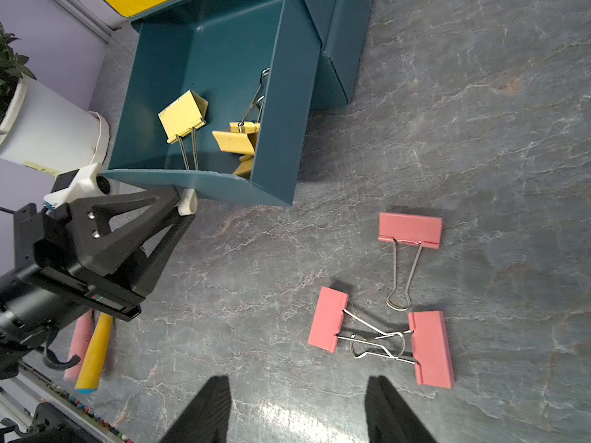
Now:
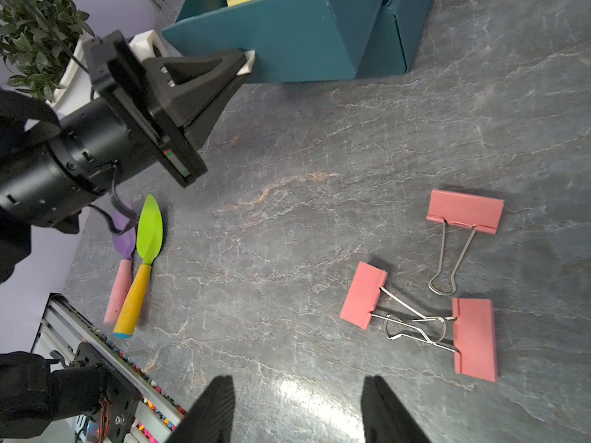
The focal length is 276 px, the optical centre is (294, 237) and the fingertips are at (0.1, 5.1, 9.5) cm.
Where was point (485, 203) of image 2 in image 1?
[426, 221]
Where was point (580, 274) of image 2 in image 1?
[511, 278]
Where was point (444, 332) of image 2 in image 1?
[404, 346]
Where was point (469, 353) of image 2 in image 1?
[427, 363]
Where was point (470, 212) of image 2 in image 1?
[414, 231]
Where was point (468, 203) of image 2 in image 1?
[412, 222]
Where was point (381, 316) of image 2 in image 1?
[346, 338]
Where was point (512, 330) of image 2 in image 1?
[462, 336]
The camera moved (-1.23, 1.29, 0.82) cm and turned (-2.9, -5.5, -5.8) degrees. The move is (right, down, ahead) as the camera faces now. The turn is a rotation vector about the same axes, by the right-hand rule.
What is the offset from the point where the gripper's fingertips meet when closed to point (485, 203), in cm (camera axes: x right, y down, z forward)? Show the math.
Match in image 1: (426, 221)
Lens distortion: small
Without the rotation = (426, 221) rotated by (2.9, 5.5, 5.8) degrees = (462, 221)
Shift in x = 462 - 485 = -23 px
Pixels from centre = 462 - 294 = 168 px
Depth = (focal length × move right - pixels from centre × move ahead) / shift = (276 × (-1.23) - 168 × 0.82) / (-23) = (-339.48 - 137.76) / (-23) = -477.24 / (-23) = 20.7 cm
Right of the camera ≈ 14.3 cm
Down from the camera ≈ -2.4 cm
Offset = (right, down, depth) - fingertips = (14.3, -2.4, 20.7) - (0.1, 5.1, 9.5) = (14.2, -7.5, 11.2) cm
Between the fingers? no
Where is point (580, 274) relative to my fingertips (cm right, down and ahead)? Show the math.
Match in image 1: (511, 278)
Lens distortion: small
Without the rotation = (511, 278) rotated by (2.9, 5.5, 5.8) degrees = (550, 291)
Shift in x = 550 - 580 = -30 px
Pixels from centre = 550 - 294 = 256 px
Depth = (focal length × move right - pixels from centre × move ahead) / shift = (276 × (-1.23) - 256 × 0.82) / (-30) = (-339.48 - 209.92) / (-30) = -549.4 / (-30) = 18.3 cm
Right of the camera ≈ 19.0 cm
Down from the camera ≈ 2.3 cm
Offset = (right, down, depth) - fingertips = (19.0, 2.3, 18.3) - (0.1, 5.1, 9.5) = (18.9, -2.8, 8.8) cm
Between the fingers? no
